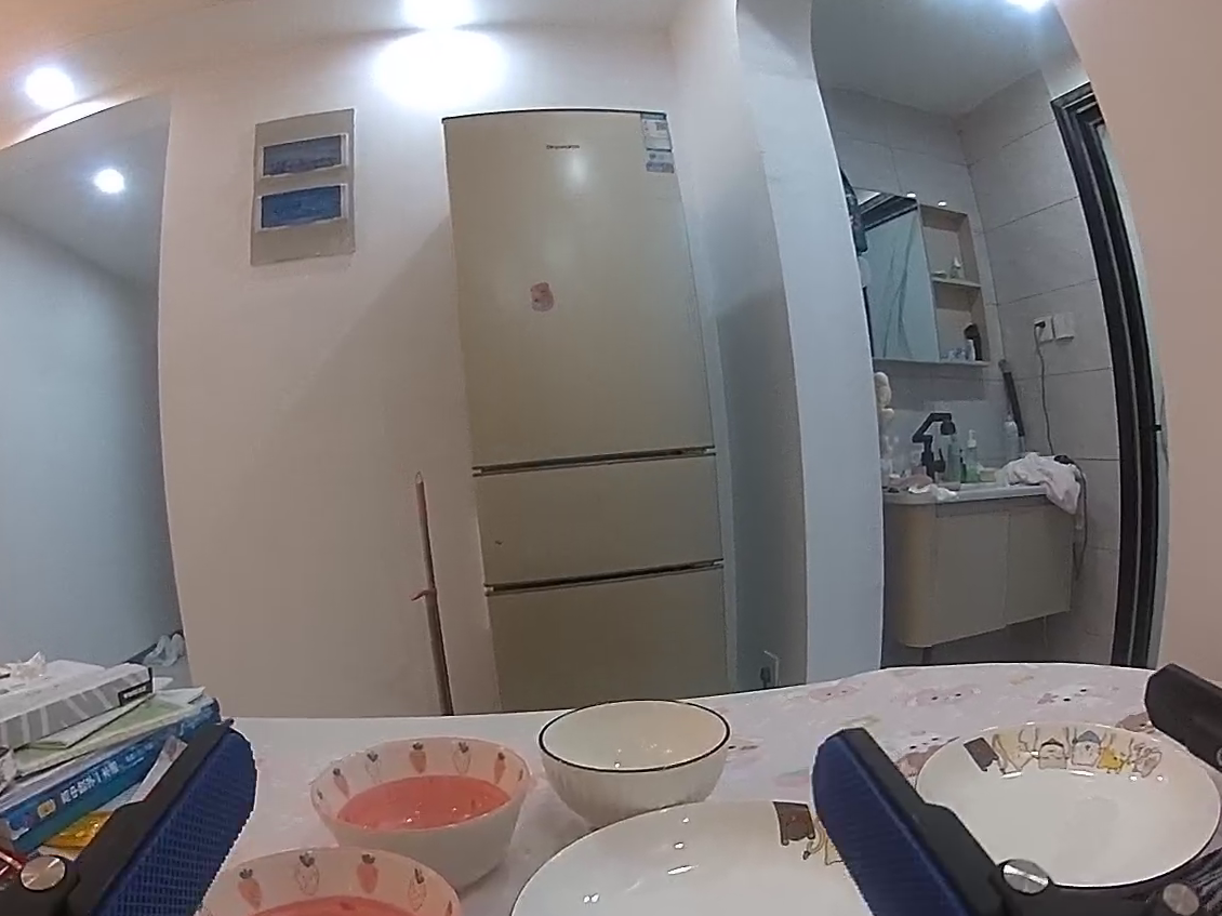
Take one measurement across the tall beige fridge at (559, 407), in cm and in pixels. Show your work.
True size ≈ 51.0 cm
Opposite edges: (470, 416), (708, 394)
Apparent size = √((708 − 470)² + (416 − 394)²) = 239 px
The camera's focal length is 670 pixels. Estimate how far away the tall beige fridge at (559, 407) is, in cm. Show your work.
Distance from the camera = focal length × true size ÷ apparent size = 670 × 51.0 ÷ 239 = 143.0 cm
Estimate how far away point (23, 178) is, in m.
1.86
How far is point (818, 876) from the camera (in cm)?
29.1
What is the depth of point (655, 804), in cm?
34.3
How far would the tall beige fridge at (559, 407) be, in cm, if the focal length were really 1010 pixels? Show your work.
Distance from the camera = focal length × true size ÷ apparent size = 1010 × 51.0 ÷ 239 = 215.5 cm
